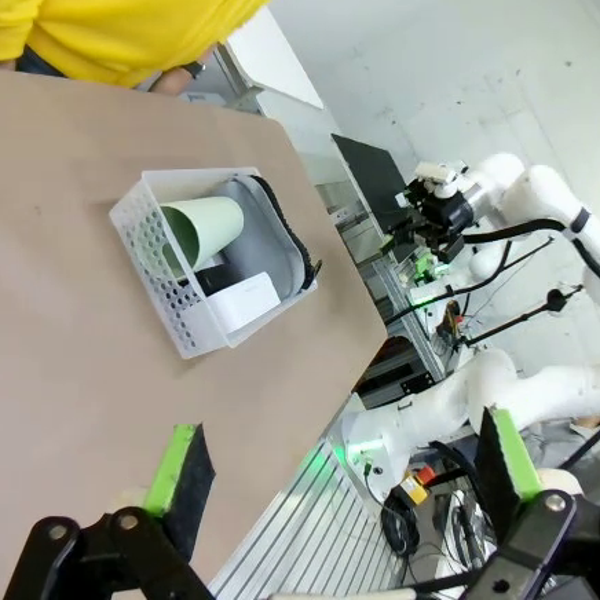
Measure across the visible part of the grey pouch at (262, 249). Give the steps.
Real size ≈ 18.3 cm
Edges: (224, 184), (289, 296)
Size in the image = √((289 − 224)² + (296 − 184)²) = 129 px
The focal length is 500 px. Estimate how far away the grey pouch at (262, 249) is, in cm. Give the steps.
Depth = focal length × real size / size in the image = 500 × 18.3 / 129 = 70.9 cm
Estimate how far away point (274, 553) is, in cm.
71.4
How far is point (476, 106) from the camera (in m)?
2.697
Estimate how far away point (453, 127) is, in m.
2.782
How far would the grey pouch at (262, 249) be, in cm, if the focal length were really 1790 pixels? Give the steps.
Depth = focal length × real size / size in the image = 1790 × 18.3 / 129 = 253.9 cm
